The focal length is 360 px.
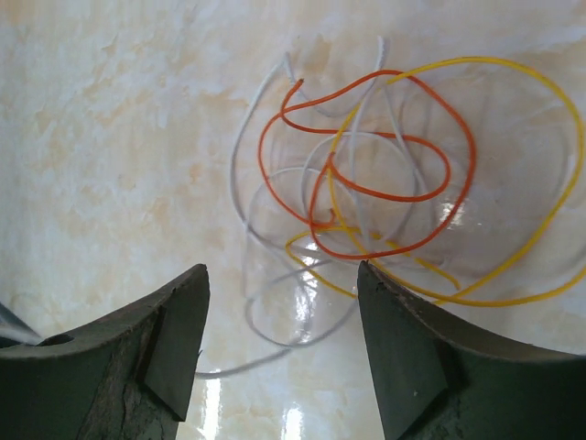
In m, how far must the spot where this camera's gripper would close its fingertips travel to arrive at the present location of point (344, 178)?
0.061

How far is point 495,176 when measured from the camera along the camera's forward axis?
14.2 centimetres

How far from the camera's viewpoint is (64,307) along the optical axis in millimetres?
371

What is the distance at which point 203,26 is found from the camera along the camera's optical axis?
23.8 centimetres

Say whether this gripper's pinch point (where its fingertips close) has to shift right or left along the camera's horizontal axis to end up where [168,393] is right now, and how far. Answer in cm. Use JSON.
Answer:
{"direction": "left", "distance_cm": 3.0}

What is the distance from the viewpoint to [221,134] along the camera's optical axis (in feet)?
0.756

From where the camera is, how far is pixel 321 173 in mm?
188

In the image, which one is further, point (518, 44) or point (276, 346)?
point (276, 346)

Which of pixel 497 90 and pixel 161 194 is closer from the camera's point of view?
pixel 497 90

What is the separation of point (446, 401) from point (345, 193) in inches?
4.84

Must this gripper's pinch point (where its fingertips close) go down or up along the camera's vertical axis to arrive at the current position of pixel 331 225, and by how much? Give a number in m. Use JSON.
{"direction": "up", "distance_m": 0.019}

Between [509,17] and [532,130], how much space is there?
45mm

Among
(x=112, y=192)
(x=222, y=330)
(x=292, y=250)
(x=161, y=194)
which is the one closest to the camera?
(x=292, y=250)

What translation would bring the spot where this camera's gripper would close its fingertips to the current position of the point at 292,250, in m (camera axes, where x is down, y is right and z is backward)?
(-0.005, 0.003, -0.052)

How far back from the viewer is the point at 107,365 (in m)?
0.064

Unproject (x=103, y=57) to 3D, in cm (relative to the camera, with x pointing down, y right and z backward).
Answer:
(-14.6, -16.7, -31.2)

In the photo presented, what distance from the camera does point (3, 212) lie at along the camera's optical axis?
18.41 inches

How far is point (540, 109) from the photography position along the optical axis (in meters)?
0.133

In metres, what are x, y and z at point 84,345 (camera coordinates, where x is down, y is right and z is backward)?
(0.023, -0.040, -0.068)

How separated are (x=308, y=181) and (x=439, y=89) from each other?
7.7 centimetres

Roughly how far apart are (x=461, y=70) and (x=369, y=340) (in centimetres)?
11.6

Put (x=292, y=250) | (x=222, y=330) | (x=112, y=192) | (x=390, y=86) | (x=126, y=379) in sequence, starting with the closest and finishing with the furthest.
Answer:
1. (x=126, y=379)
2. (x=390, y=86)
3. (x=292, y=250)
4. (x=222, y=330)
5. (x=112, y=192)

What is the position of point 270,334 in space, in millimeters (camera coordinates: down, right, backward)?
(66, -13, -212)

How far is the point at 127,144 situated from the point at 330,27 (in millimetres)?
194

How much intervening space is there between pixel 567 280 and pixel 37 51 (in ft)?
1.665

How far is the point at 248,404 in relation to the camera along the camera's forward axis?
0.735 ft

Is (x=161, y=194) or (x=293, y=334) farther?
(x=161, y=194)
